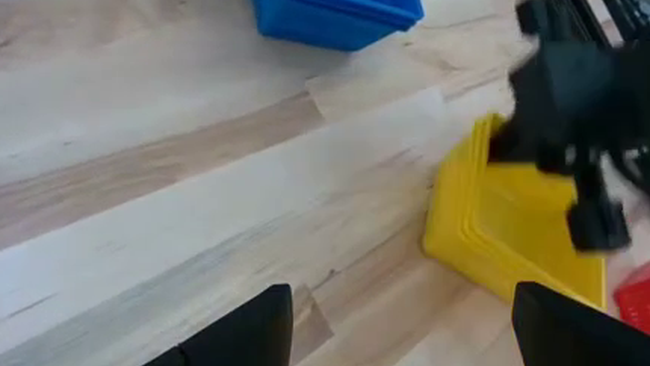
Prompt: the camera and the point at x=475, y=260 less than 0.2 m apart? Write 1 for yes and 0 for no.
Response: 0

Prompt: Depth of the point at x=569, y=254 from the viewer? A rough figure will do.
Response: 0.39 m

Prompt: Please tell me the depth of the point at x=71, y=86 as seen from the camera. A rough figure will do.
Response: 0.28 m

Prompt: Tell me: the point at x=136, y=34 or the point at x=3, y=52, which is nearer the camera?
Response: The point at x=3, y=52

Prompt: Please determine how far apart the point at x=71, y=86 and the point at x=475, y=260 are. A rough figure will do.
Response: 0.28 m

